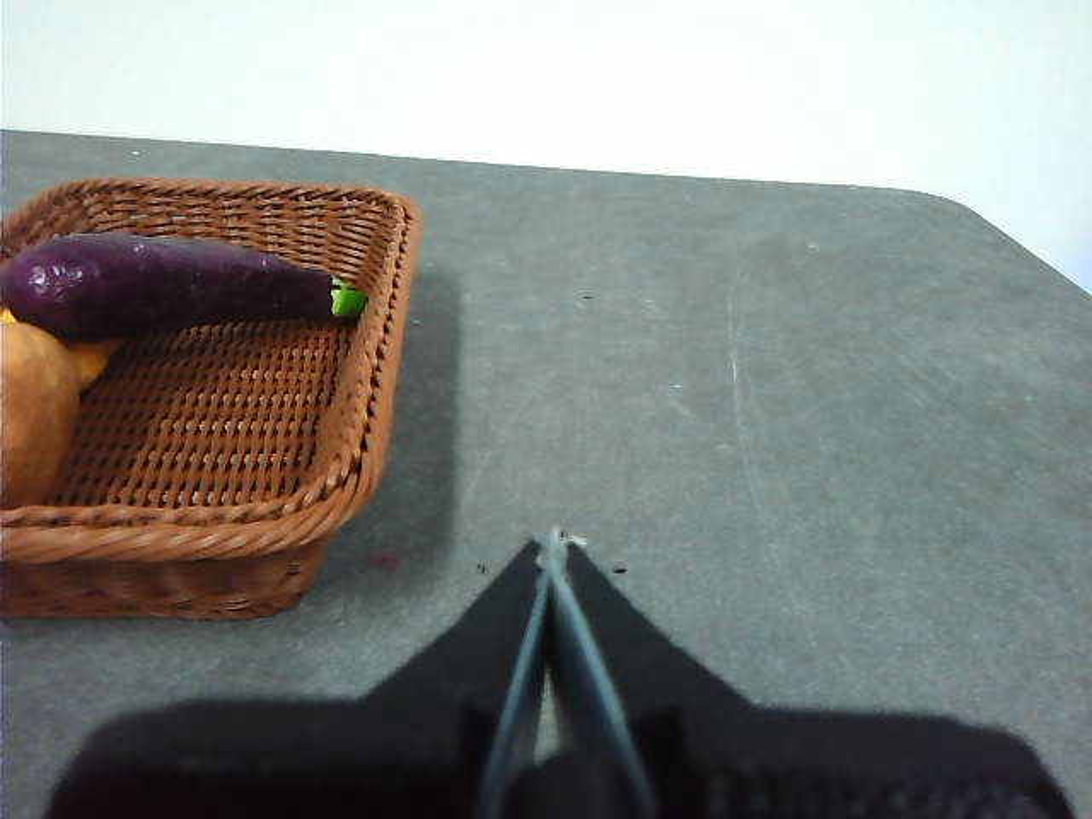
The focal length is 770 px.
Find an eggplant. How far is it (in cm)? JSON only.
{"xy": [81, 285], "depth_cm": 28.2}
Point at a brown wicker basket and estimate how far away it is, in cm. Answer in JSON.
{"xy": [232, 439], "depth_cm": 32.1}
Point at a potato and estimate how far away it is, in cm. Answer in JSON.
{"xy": [40, 388], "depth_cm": 25.3}
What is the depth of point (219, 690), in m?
0.24
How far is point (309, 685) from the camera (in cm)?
24.2
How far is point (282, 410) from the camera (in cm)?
34.1
